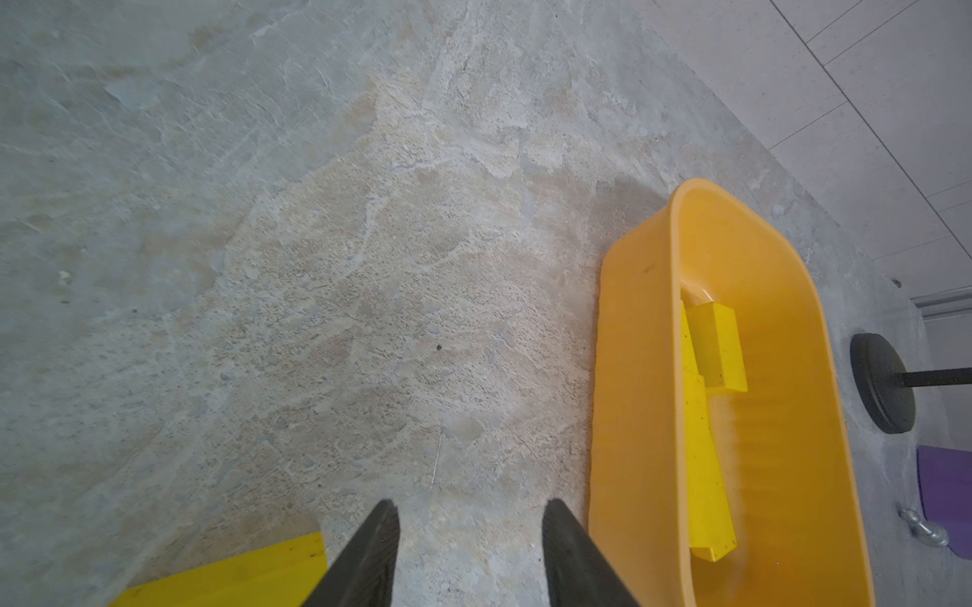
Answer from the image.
In this gripper-camera shot, is the yellow block at (714, 327) positioned more than 300 millimeters from the fingertips, measured point to point?
no
Quick question: if the gripper goes left, does it move toward the orange-yellow tub at (703, 254)?
no
In the direction the gripper is pointing, would moving 300 millimeters leave the fingertips short of the orange-yellow tub at (703, 254)?
no
